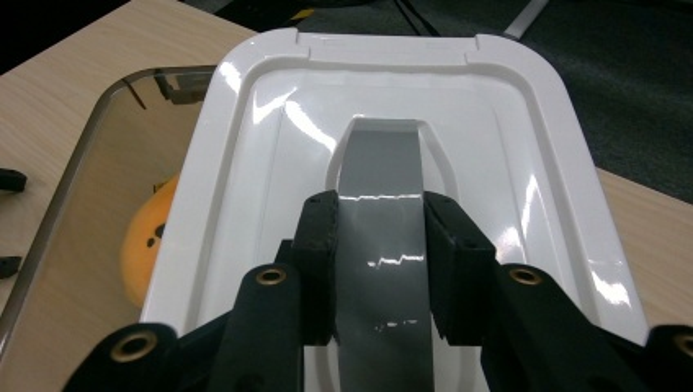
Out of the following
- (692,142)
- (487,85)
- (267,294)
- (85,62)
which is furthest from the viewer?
(692,142)

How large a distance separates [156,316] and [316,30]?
5.398 feet

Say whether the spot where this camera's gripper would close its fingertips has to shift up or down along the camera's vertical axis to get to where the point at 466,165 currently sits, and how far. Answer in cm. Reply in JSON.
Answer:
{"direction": "up", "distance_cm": 2.3}

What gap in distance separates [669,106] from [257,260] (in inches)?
66.96

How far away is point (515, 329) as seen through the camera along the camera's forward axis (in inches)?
2.38

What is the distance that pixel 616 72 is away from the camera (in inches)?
54.27

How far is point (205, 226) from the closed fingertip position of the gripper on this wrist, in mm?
65

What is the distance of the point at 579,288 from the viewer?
0.398ft

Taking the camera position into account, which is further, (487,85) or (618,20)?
(618,20)

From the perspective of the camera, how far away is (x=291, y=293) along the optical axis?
6.6cm

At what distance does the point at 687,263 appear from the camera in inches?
12.18

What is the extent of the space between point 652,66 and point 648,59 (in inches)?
1.70

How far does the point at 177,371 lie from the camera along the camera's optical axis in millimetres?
60

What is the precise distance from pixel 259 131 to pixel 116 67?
0.409m

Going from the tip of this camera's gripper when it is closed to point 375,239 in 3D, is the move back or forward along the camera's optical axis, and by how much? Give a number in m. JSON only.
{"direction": "back", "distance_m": 0.019}

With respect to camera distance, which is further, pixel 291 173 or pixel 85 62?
pixel 85 62

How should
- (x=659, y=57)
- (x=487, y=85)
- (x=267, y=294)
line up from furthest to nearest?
(x=659, y=57) > (x=487, y=85) > (x=267, y=294)

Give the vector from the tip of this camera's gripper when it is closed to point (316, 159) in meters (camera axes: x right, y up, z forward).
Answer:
(-0.022, 0.026, 0.050)

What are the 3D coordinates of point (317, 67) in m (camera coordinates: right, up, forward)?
(-0.014, 0.068, 0.186)

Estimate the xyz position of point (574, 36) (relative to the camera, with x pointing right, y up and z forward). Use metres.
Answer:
(0.981, 0.686, 1.503)

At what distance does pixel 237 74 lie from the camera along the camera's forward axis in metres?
0.177

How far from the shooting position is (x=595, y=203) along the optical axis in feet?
0.460

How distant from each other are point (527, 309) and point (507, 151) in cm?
12.0

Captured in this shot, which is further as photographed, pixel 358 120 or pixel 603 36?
pixel 603 36

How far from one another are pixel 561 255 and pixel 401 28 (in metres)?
1.628

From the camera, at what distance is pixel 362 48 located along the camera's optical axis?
188 mm

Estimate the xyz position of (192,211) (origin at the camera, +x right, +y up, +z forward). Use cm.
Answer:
(-6.0, -0.6, 13.8)
